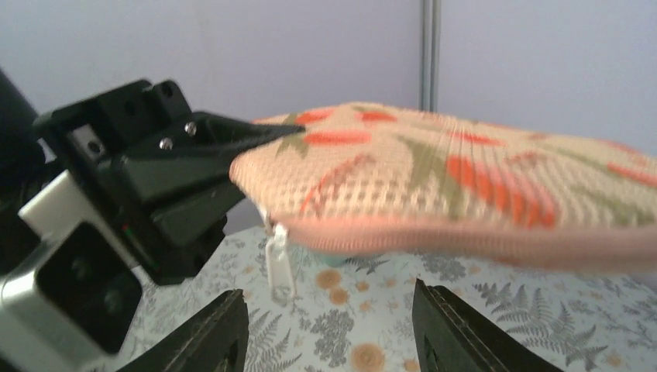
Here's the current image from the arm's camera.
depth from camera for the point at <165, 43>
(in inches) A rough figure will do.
21
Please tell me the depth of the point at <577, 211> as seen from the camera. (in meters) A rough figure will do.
0.07
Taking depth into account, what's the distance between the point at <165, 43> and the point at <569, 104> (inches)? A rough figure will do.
24
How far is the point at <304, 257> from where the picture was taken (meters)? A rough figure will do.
0.58
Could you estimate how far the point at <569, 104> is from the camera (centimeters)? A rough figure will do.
47
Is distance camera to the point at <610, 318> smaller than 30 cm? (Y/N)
N
